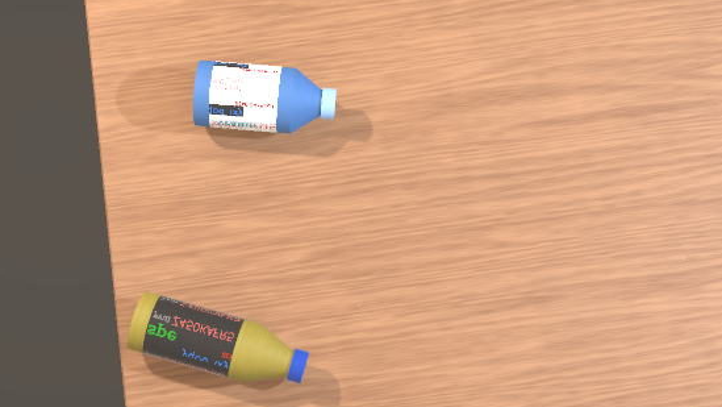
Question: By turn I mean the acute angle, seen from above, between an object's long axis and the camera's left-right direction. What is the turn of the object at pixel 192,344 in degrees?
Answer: 15

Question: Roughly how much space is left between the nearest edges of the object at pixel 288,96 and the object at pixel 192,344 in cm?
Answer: 16

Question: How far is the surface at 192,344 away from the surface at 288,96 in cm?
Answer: 24

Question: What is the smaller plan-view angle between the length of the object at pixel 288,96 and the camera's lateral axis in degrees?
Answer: 5

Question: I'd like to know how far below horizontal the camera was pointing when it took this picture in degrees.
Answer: 79

